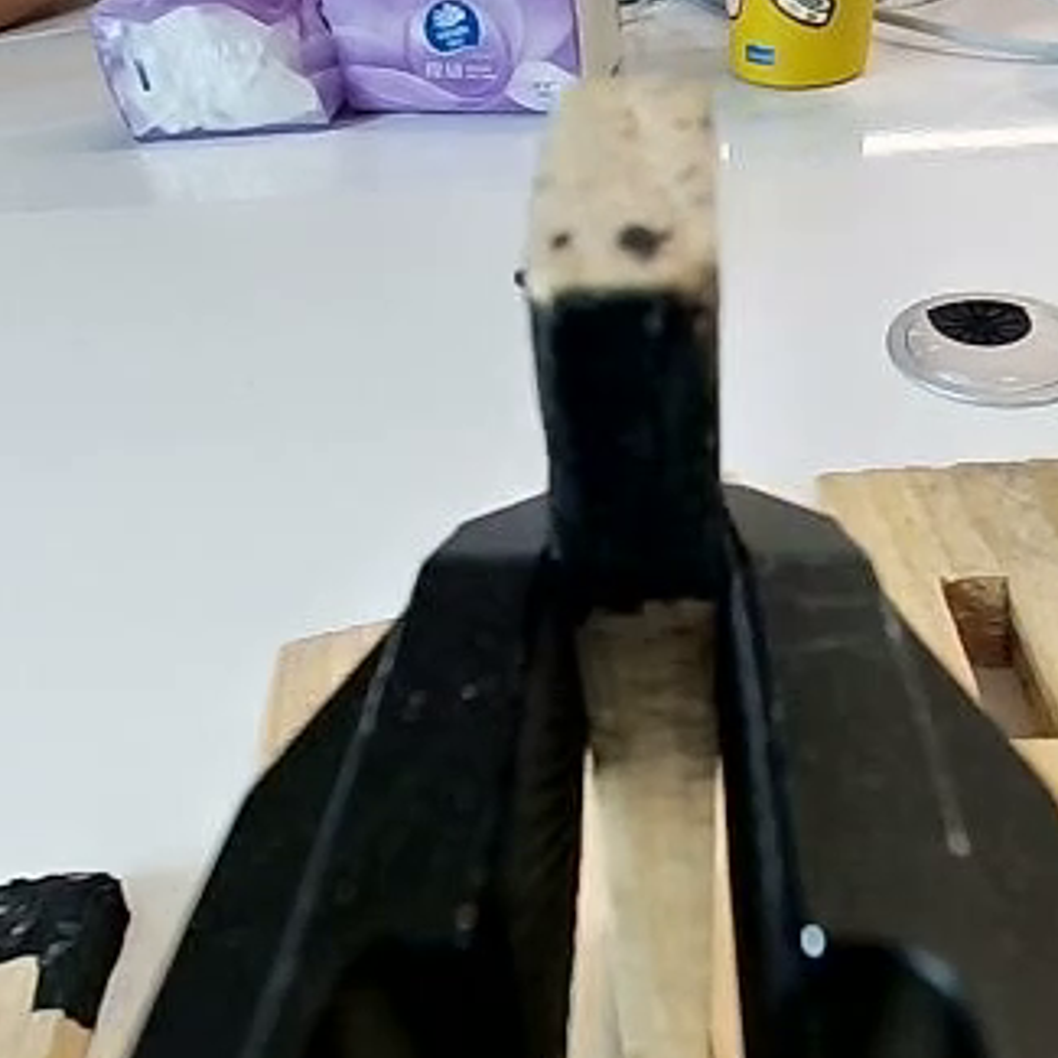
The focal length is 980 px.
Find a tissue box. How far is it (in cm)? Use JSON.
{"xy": [483, 21], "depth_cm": 43.7}
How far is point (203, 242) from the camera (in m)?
0.375
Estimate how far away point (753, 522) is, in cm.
8.3
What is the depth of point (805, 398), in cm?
27.1
